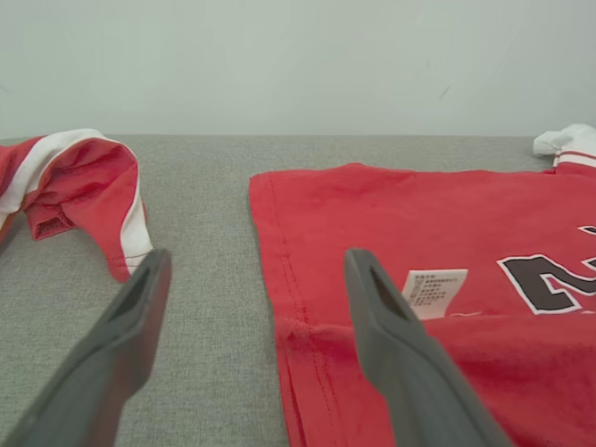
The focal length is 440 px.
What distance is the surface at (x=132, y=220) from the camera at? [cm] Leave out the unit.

23.0

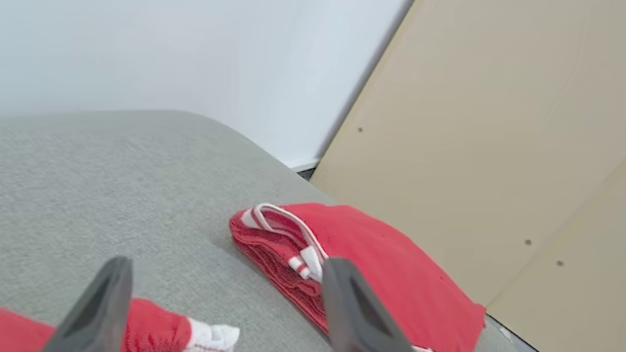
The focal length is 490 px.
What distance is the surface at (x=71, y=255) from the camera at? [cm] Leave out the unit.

23.4

